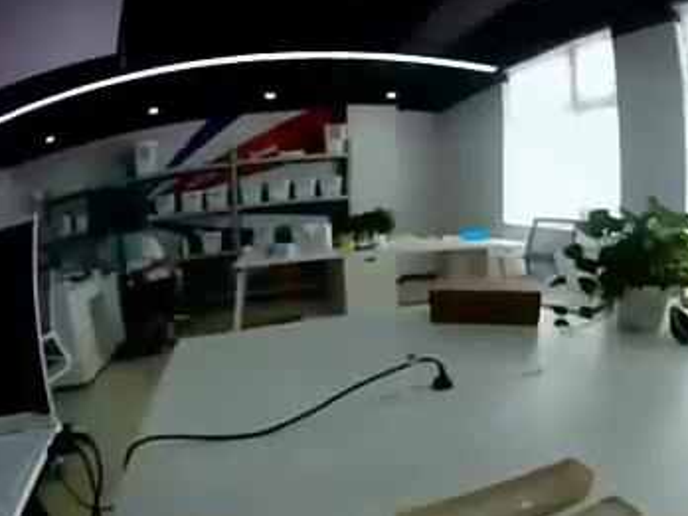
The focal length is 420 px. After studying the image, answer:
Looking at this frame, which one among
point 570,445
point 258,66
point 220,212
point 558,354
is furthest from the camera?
point 220,212

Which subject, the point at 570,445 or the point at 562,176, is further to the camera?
the point at 562,176

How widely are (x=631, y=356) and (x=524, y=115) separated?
399.6 cm

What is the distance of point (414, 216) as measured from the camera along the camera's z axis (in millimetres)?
5992

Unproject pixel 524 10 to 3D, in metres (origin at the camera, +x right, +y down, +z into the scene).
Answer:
(1.443, -2.372, 3.119)

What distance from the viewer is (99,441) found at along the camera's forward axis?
2129 millimetres

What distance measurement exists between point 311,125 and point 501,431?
588.5 centimetres

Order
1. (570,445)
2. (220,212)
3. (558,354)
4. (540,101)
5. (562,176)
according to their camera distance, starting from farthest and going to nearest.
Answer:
(220,212)
(540,101)
(562,176)
(558,354)
(570,445)

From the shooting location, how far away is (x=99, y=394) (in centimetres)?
287.2

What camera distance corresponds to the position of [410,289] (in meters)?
4.80

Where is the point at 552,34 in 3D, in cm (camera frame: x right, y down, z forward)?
(184.8, -234.1, 337.0)

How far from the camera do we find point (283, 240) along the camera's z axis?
17.578 ft

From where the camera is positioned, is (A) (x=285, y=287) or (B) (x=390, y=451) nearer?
(B) (x=390, y=451)

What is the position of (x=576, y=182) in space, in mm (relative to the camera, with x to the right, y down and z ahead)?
(2029, -765, 3336)

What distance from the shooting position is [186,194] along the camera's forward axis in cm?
548.4

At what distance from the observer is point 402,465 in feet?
1.56

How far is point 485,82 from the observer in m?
4.76

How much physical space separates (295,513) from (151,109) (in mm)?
6459

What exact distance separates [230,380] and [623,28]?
354.2 centimetres

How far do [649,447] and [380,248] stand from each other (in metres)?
2.84

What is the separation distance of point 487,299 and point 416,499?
2.381 feet

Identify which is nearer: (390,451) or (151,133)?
(390,451)

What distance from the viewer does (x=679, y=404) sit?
0.50m
